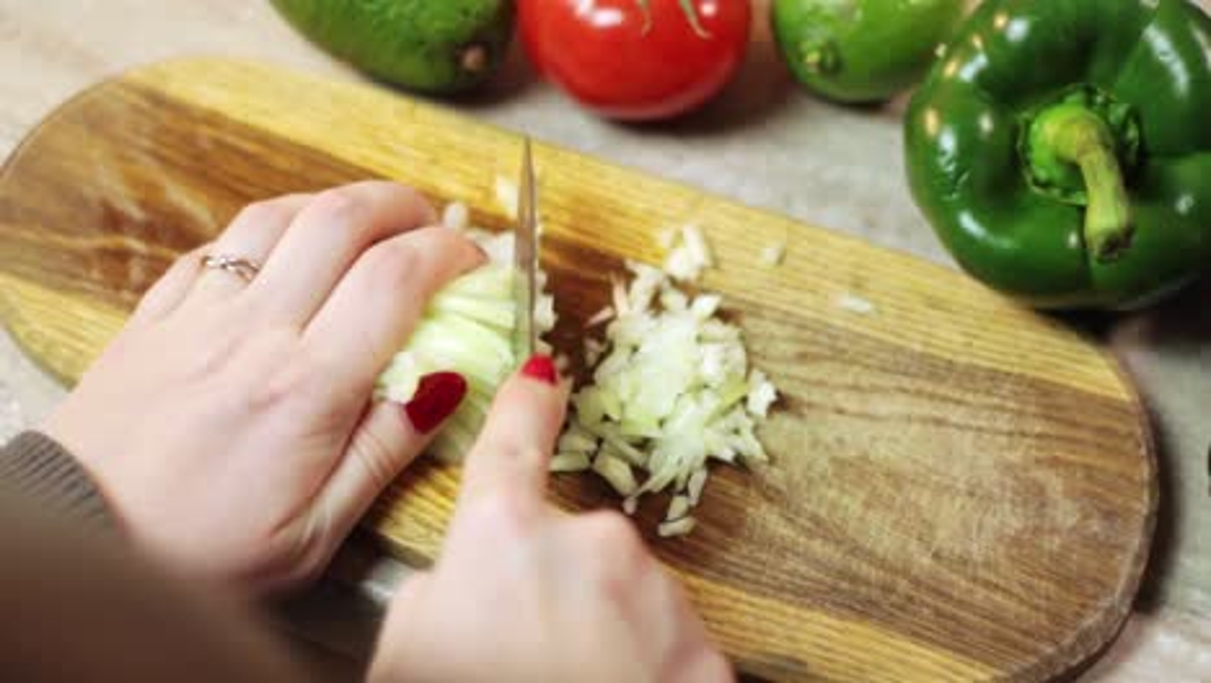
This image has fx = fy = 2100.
The distance from the camera to the knife blade is 62.4 cm.
The distance from the camera to the pepper stem at [1098, 177] is 62.0 cm.
The distance from the camera to the diced onion pile is 63.0 cm.
The distance from the camera to the spot at pixel [223, 404] is 58.8 cm.
